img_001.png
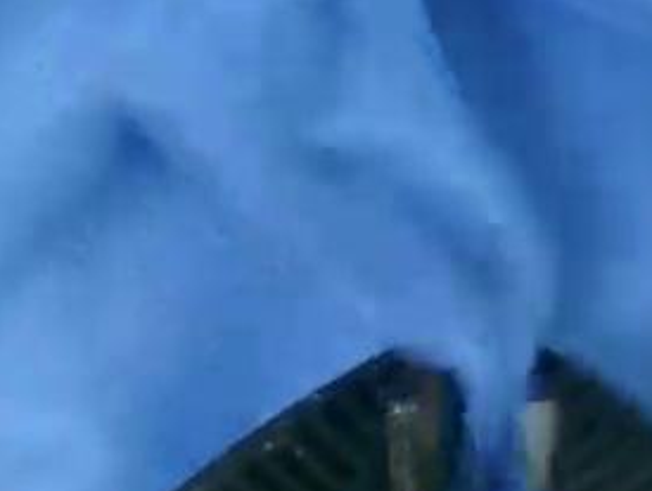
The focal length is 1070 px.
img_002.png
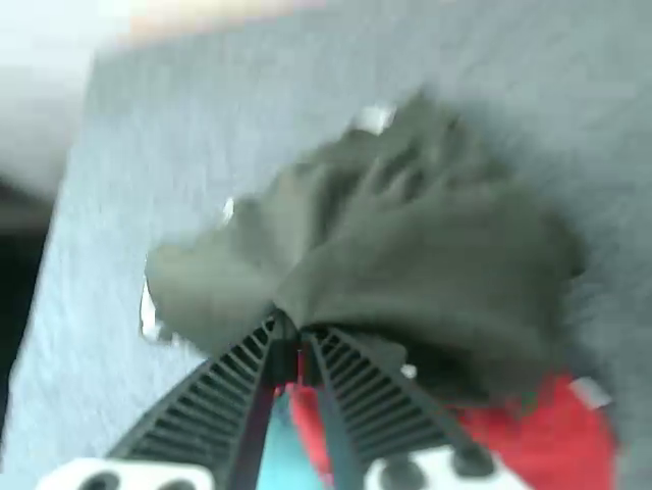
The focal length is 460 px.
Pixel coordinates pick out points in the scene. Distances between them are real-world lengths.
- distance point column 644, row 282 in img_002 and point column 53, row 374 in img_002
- 0.417 m
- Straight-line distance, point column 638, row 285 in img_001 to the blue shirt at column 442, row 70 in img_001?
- 0.035 m
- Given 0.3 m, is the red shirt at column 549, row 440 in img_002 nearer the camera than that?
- Yes
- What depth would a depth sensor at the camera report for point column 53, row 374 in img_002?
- 0.372 m
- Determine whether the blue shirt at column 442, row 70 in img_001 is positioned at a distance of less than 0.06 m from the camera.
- No
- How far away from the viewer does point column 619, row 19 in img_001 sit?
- 0.112 m
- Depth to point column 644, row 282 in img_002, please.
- 0.241 m
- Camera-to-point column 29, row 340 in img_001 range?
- 0.128 m
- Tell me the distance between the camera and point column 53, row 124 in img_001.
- 0.117 m
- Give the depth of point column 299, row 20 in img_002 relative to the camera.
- 0.368 m
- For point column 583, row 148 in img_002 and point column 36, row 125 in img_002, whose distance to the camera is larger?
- Point column 36, row 125 in img_002
